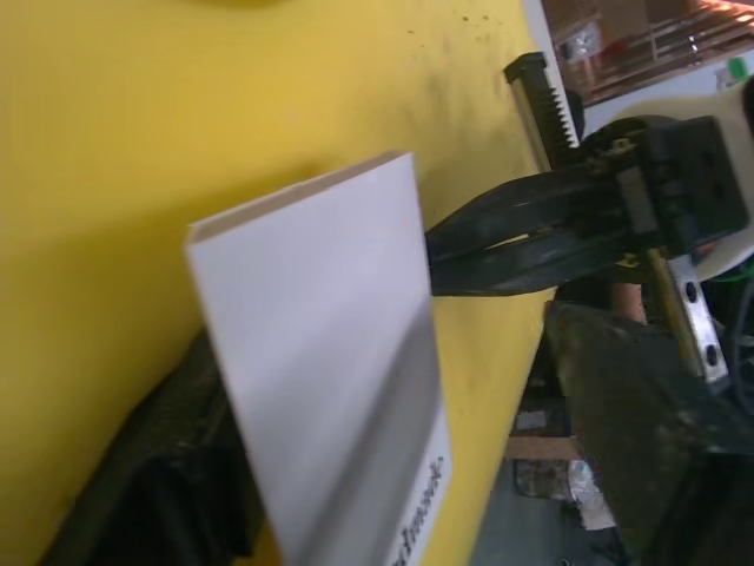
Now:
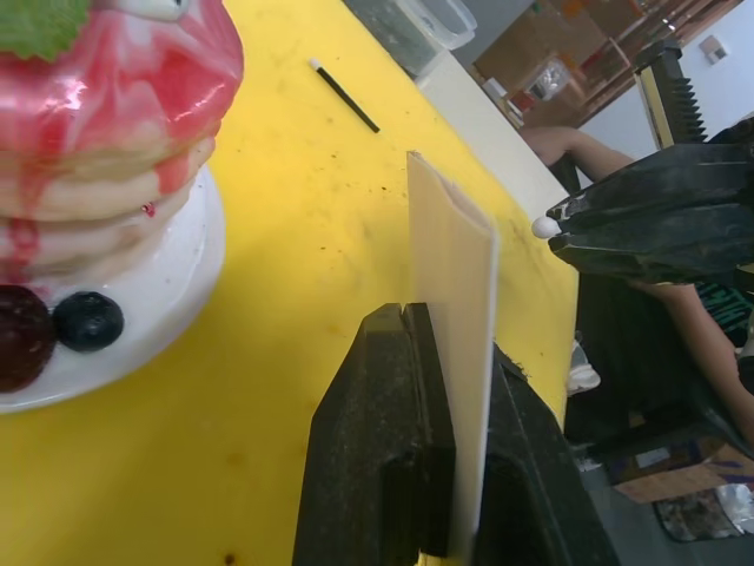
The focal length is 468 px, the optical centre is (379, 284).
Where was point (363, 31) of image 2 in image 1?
out of view
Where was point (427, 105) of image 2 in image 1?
out of view
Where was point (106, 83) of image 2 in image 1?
out of view
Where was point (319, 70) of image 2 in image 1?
out of view
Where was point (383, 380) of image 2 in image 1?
on the gripper
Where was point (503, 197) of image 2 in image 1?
hidden
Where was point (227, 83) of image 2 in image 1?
out of view
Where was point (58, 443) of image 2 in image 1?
out of view
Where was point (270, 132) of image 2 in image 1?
out of view
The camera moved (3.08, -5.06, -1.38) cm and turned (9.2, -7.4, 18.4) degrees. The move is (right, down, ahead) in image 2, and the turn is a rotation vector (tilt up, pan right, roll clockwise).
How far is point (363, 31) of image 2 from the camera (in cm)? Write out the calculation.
In image 1: out of view, so can't triangulate
Estimated depth ≈ 34.7 cm
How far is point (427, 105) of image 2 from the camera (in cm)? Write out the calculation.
In image 1: out of view, so can't triangulate
Estimated depth ≈ 35.4 cm
